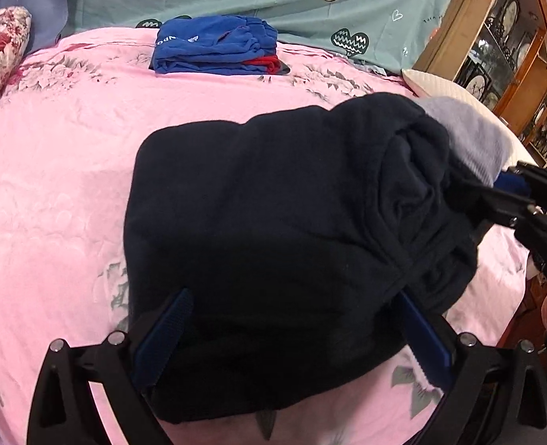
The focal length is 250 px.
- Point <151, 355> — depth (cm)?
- 6.7 cm.
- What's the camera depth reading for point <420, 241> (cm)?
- It's roughly 9.9 cm from the lens.
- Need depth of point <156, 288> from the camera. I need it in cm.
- Looks like 10.4 cm.
